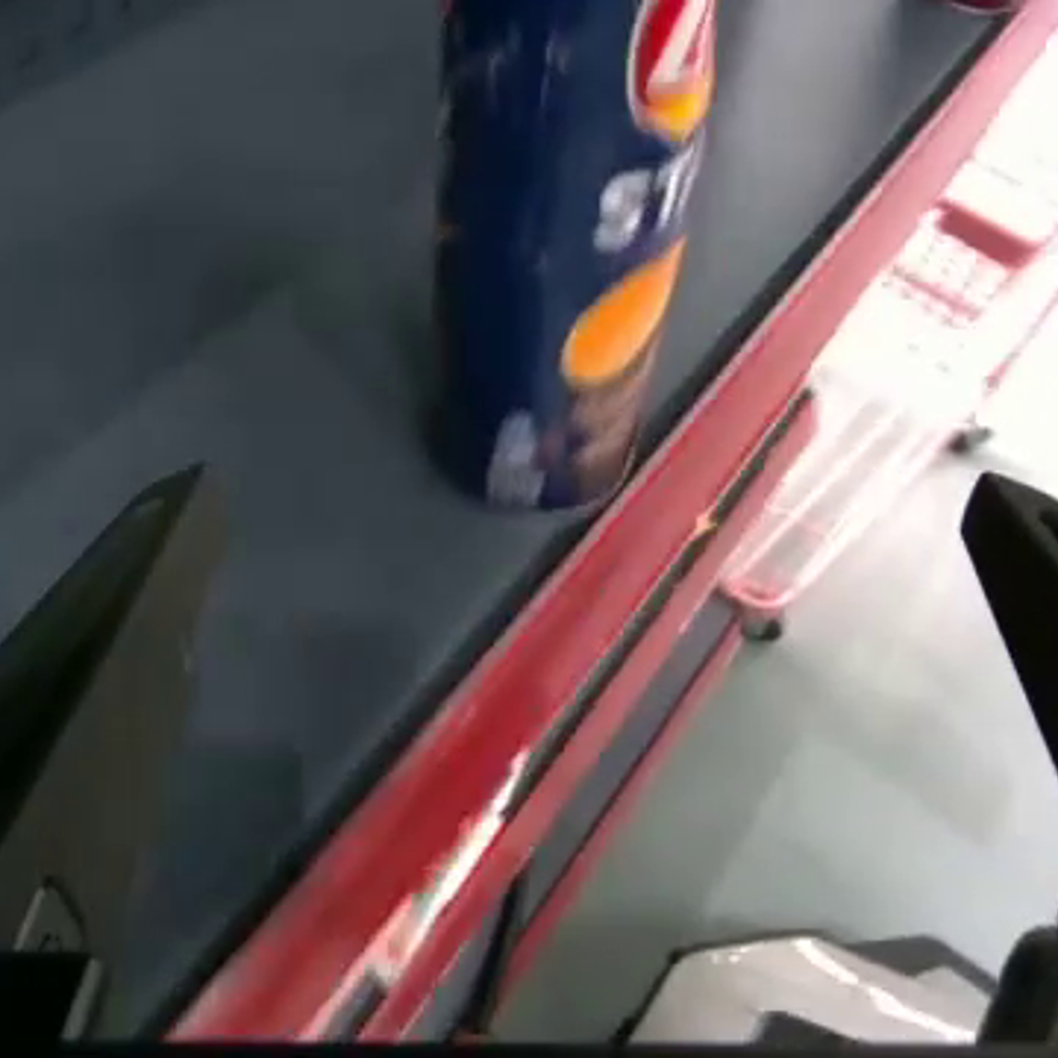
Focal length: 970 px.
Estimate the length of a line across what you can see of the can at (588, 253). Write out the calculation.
Actual span: about 6.1 cm
Edge pixels: (436, 249), (679, 256)
Apparent span = sqrt((679 - 436)^2 + (256 - 249)^2) = 243 px
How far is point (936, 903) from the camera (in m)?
1.202
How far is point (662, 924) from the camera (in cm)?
112.0
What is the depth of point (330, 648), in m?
0.277
